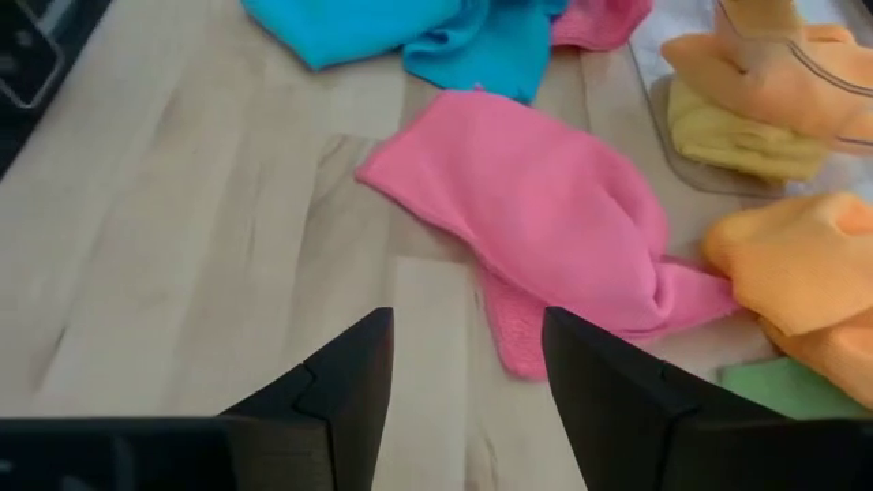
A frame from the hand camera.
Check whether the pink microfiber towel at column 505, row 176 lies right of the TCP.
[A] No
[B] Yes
B
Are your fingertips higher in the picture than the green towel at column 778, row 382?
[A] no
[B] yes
B
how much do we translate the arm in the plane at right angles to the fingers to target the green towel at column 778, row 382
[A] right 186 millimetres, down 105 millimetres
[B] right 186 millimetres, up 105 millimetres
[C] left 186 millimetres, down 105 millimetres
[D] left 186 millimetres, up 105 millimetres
A
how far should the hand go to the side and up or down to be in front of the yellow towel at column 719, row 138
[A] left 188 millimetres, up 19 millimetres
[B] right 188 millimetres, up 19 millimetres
B
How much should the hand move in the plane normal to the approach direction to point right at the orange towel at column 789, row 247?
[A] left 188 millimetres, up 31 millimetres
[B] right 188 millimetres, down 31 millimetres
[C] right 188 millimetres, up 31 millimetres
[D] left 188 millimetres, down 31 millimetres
B
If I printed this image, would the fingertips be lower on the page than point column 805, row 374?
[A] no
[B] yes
A
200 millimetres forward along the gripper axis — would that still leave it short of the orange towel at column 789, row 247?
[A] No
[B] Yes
A
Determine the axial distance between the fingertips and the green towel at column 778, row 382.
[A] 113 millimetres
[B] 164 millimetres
A
